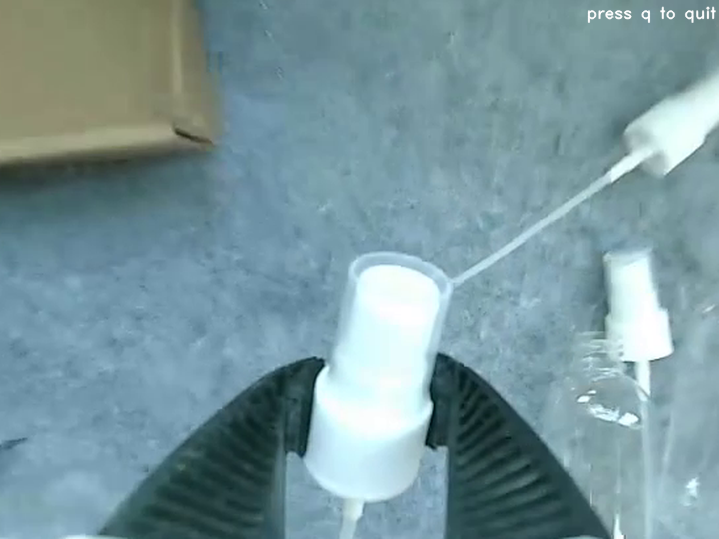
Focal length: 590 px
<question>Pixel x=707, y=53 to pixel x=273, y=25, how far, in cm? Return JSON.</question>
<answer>{"result_cm": 16.3}</answer>
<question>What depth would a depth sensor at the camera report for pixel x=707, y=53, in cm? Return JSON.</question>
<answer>{"result_cm": 21.2}</answer>
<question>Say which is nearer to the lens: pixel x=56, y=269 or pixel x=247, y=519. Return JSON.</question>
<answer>{"result": "pixel x=247, y=519"}</answer>
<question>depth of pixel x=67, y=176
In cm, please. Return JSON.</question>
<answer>{"result_cm": 24.7}</answer>
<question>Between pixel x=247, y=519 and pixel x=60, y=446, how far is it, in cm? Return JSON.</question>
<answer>{"result_cm": 21.5}</answer>
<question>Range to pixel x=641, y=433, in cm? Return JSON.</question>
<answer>{"result_cm": 23.4}</answer>
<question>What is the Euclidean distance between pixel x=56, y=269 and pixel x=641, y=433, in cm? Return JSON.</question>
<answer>{"result_cm": 24.7}</answer>
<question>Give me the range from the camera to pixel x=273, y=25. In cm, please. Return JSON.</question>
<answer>{"result_cm": 22.8}</answer>
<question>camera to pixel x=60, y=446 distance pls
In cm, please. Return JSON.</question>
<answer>{"result_cm": 26.2}</answer>
